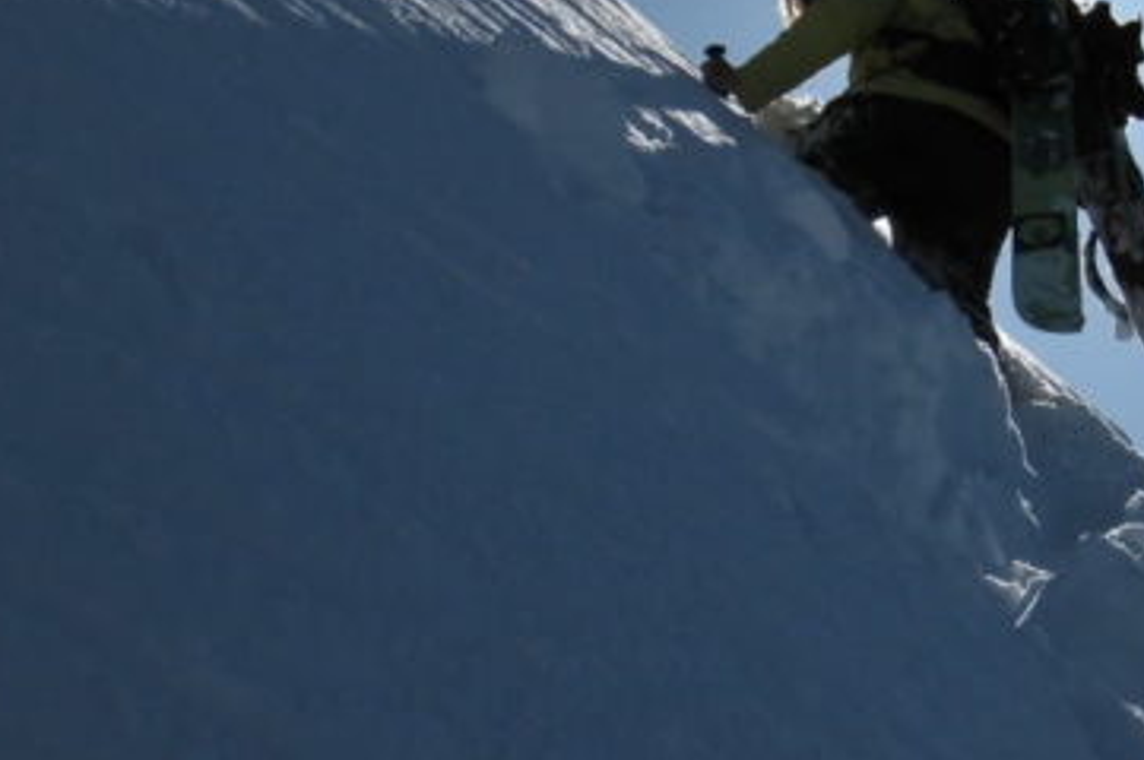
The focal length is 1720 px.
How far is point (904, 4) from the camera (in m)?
4.30
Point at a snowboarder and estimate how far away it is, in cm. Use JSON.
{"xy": [892, 102], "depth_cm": 422.9}
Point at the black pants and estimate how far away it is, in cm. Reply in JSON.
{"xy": [923, 188], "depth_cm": 423.0}
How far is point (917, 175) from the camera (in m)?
4.23
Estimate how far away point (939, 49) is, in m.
4.31
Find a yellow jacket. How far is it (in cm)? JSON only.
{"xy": [882, 39], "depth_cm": 432.1}
